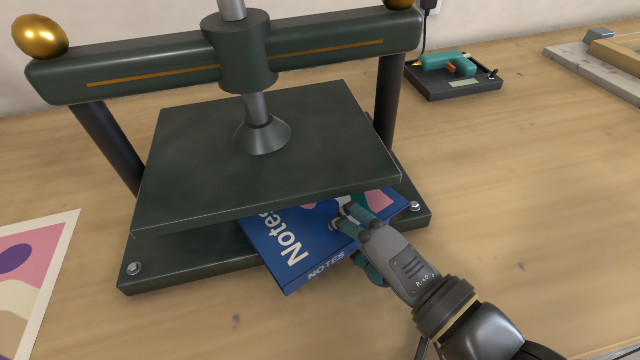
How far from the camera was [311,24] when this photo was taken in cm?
31.1

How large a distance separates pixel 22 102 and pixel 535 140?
1.062 meters

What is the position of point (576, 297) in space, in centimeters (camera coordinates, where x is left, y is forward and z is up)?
(-29.1, 34.5, -13.3)

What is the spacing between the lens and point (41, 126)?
2.144ft

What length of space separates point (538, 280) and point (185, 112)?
20.55 inches

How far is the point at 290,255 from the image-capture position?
345 mm

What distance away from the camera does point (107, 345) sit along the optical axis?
0.336 metres

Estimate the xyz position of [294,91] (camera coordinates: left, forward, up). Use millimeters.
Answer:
(41, 486, 141)

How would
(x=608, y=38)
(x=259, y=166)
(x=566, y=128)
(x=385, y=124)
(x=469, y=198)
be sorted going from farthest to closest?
1. (x=608, y=38)
2. (x=566, y=128)
3. (x=469, y=198)
4. (x=385, y=124)
5. (x=259, y=166)

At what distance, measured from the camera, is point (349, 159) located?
366 mm

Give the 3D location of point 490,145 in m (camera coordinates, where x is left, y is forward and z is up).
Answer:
(-0.299, 0.534, 0.061)

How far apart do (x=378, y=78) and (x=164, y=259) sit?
349 millimetres

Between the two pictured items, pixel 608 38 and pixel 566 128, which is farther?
pixel 608 38

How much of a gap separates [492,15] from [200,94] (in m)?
0.769

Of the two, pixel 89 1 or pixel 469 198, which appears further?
pixel 89 1

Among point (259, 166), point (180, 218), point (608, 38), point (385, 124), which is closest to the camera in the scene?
point (180, 218)

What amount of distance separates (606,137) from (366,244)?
0.534 meters

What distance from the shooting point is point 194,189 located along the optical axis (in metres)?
0.345

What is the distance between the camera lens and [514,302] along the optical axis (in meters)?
0.345

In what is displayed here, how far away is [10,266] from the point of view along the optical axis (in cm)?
41.2

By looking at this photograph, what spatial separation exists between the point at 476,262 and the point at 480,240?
0.117ft

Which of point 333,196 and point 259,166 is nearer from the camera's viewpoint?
point 333,196

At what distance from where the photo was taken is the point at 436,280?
289 mm
